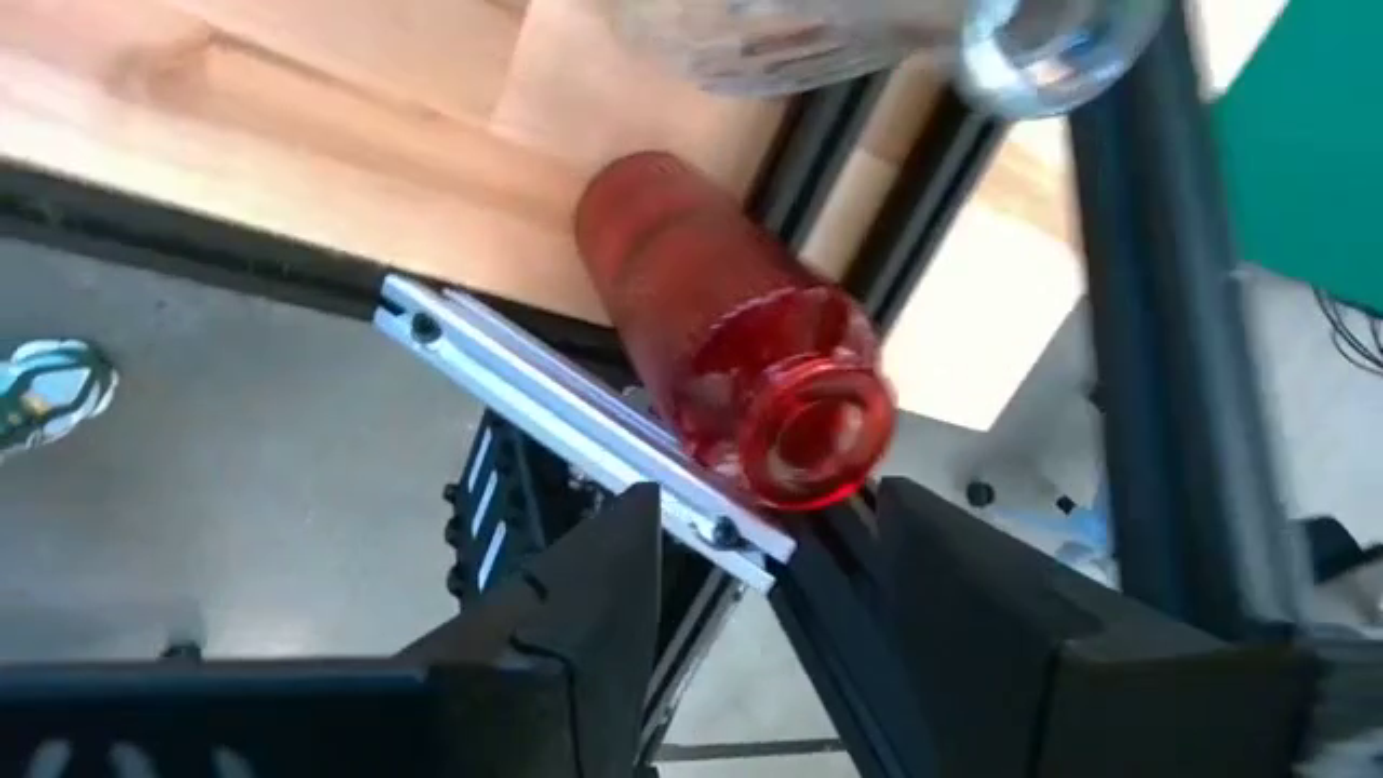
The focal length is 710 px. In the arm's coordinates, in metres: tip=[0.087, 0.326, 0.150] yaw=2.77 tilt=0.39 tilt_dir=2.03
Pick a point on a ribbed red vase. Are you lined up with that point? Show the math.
Ribbed red vase: pixel (750, 344)
Where the gripper would land: (671, 318)
Offset right in the picture ≈ 0.012 m
Offset up in the picture ≈ 0.002 m
Picture right, in the arm's axes = (cos(yaw), sin(yaw)) = (cos(2.77), sin(2.77)) = (-0.932, 0.363)
Picture up, in the arm's axes = (-sin(yaw), cos(yaw)) = (-0.363, -0.932)
Move = offset right × picture right + offset up × picture up = 0.012 × (-0.932, 0.363) + 0.002 × (-0.363, -0.932) = (-0.012, 0.002) m
Target = tip + move = (0.087, 0.326) + (-0.012, 0.002) = (0.075, 0.328) m
Distance to move = √((-0.012)² + 0.002²) = 0.012 m
Lined up (within 0.02 m)? 0.012 < 0.02, so yes
